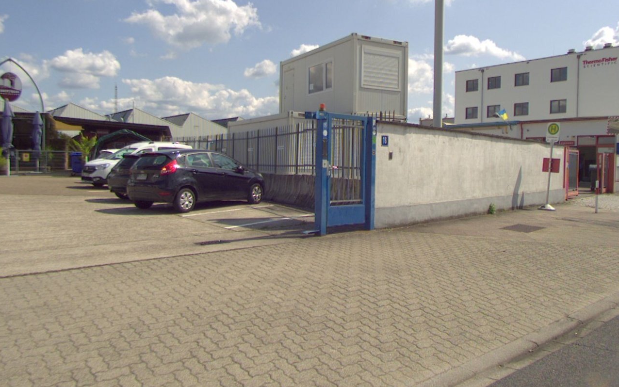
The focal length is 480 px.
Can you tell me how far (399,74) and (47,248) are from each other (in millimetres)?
13449

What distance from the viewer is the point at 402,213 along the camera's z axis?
9.51m

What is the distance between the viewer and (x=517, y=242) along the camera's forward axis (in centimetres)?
837

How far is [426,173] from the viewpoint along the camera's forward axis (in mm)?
10081

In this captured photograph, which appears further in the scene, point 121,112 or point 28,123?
point 121,112

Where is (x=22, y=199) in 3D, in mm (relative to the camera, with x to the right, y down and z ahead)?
(-8133, 144, 13848)

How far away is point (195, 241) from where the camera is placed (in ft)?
25.4

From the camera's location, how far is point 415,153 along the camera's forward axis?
32.0ft

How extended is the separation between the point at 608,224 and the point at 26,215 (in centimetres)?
1306

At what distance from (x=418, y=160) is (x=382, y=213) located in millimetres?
1487

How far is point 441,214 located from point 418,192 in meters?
1.07

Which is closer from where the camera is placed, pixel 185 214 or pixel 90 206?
pixel 185 214

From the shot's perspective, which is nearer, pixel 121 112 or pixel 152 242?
pixel 152 242

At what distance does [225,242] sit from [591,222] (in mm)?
8992

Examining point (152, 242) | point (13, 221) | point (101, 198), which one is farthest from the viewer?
point (101, 198)

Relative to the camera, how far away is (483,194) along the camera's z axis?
12.3 meters

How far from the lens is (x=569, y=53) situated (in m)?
53.6

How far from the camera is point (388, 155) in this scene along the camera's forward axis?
30.0 feet

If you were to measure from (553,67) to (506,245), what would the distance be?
5556cm

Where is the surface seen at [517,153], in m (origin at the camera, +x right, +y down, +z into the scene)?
(6.13, -1.12, 14.00)

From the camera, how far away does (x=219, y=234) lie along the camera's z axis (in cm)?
840

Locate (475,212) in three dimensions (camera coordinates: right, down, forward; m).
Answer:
(4.12, 0.44, 11.89)

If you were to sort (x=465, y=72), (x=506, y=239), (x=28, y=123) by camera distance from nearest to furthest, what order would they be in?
(x=506, y=239)
(x=28, y=123)
(x=465, y=72)
